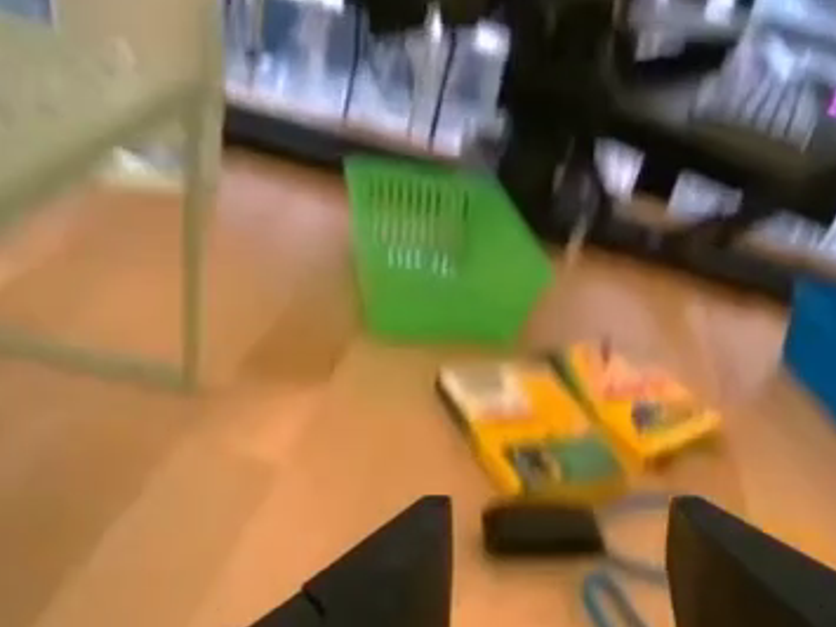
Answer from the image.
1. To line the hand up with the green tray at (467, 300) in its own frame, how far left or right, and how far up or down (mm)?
23 mm left, 44 mm down
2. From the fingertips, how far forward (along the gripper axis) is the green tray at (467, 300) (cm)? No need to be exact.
35 cm
